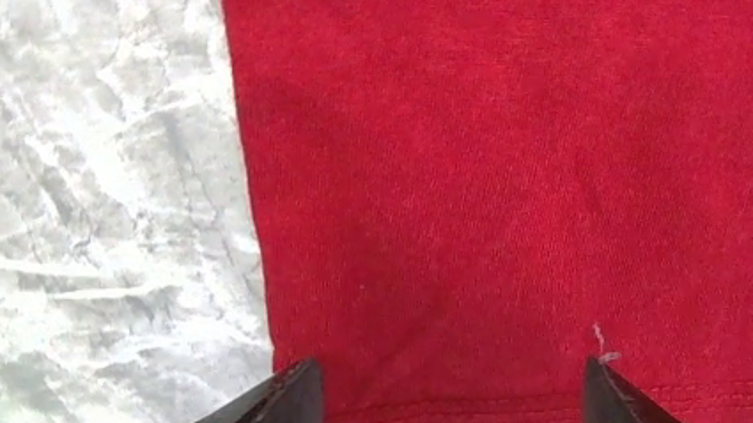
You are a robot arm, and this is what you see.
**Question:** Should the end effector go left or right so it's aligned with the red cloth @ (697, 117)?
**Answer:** right

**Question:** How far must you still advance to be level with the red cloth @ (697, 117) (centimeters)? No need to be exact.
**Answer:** 4

